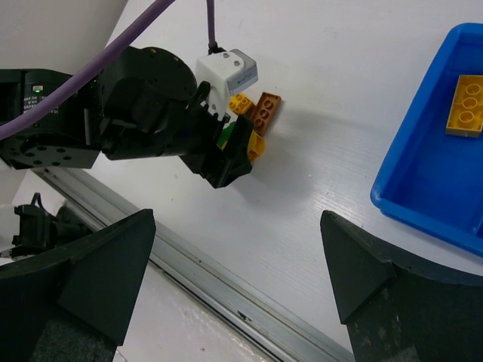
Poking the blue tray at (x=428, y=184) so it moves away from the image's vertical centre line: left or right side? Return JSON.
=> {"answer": "left"}
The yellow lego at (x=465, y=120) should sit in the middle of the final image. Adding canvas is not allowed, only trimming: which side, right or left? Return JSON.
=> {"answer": "left"}
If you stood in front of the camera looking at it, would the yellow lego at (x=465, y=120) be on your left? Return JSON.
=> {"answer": "yes"}
